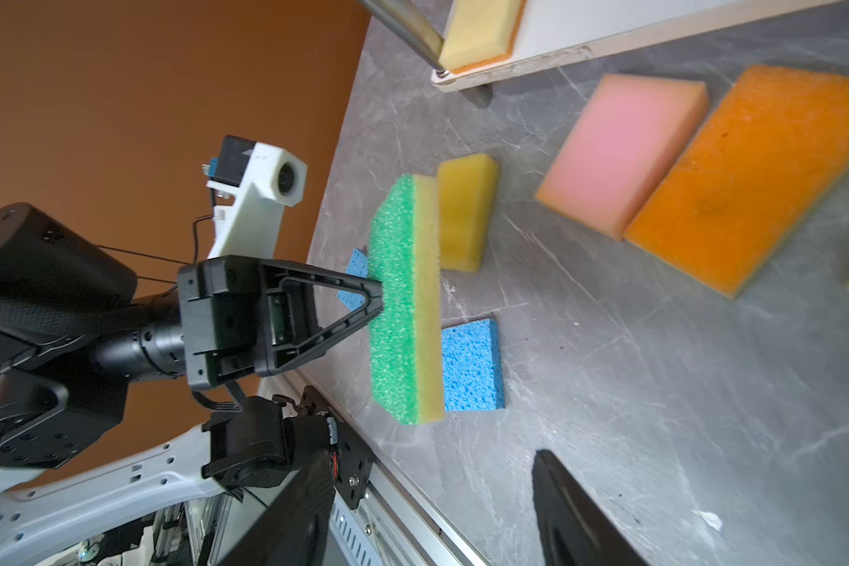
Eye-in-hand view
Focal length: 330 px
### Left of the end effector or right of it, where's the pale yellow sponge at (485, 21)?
right

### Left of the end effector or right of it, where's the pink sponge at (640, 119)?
right

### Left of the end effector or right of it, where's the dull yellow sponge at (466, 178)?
right

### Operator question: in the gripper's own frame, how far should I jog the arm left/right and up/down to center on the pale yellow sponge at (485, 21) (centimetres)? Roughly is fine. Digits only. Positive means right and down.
5, -15

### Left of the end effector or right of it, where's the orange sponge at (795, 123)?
right

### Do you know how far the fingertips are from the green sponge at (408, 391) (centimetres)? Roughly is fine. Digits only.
6

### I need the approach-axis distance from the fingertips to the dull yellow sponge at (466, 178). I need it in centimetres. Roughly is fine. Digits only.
29

